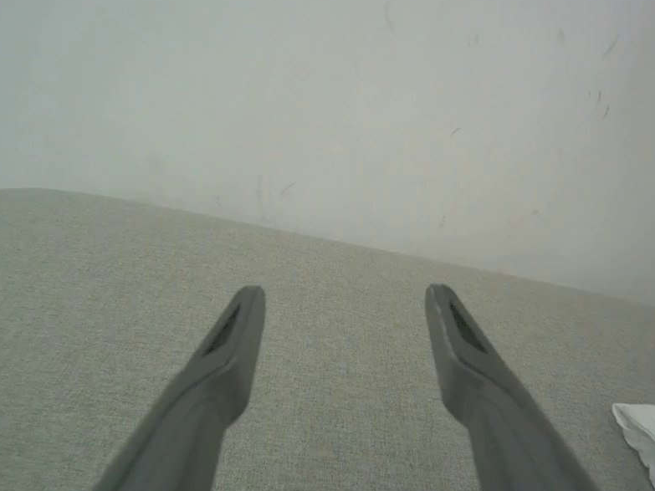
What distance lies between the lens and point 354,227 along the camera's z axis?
0.585 meters

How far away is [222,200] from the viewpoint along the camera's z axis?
1.873ft

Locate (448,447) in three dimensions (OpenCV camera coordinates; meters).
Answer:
(0.071, 0.118, 0.236)

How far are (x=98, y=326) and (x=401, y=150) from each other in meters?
0.390

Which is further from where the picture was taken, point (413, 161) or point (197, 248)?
point (413, 161)

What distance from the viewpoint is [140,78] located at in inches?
19.33

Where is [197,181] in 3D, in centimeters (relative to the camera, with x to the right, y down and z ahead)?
(-17.2, -8.4, 55.8)

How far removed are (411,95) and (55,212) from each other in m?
0.392

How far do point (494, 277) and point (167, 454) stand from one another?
1.313 feet

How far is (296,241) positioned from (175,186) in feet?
0.763

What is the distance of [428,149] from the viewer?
52.2 cm

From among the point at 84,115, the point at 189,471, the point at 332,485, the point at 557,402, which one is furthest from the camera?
the point at 84,115

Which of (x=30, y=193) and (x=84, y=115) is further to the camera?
(x=84, y=115)

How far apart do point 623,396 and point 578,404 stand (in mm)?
47

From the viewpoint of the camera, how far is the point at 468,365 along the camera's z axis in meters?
0.075

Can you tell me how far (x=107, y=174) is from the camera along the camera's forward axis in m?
0.556

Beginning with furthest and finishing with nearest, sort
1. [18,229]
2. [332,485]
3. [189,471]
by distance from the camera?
[18,229] → [332,485] → [189,471]

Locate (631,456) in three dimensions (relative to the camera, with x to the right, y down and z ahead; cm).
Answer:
(19.4, 13.5, 24.3)

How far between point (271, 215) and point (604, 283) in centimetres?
53.5

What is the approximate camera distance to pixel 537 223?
57.4cm

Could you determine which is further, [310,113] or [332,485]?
[310,113]

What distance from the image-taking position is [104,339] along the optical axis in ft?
0.876

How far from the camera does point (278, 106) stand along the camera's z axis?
50.1cm
